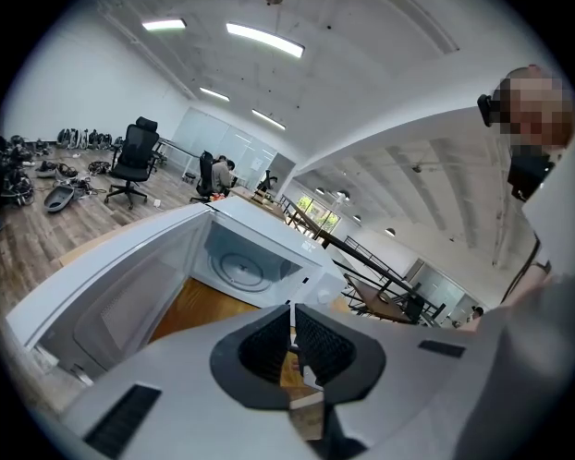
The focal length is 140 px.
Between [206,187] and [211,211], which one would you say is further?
[206,187]

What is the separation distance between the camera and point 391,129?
2.963 feet

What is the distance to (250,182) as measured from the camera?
5111 mm

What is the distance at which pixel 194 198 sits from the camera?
2.645m

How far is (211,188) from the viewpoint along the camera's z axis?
7.752 feet

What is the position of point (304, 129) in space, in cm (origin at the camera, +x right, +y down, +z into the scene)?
(58.2, -356.3, 434.7)

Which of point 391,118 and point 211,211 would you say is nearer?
point 211,211

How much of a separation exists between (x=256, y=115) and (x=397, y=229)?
7058mm

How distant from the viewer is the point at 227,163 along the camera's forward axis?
258.8cm

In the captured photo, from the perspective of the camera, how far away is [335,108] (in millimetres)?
2663

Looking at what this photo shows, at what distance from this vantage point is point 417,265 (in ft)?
14.068

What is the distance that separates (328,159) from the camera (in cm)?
254.7

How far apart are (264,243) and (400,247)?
665.2 cm

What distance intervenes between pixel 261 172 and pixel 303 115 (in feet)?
8.062

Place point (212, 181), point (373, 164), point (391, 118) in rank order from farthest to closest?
point (373, 164), point (212, 181), point (391, 118)

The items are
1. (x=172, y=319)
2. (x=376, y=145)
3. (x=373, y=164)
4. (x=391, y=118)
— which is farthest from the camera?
(x=373, y=164)

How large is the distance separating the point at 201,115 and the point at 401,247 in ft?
30.580

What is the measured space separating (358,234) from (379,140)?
19.019 ft

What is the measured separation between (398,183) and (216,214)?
16.541 feet

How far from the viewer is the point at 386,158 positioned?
3.086 m

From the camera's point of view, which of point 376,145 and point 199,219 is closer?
point 199,219

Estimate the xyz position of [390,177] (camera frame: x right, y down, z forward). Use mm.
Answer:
(3192, -1659, 3621)

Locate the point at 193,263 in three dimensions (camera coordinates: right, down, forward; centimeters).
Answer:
(-26.9, 9.5, 35.2)
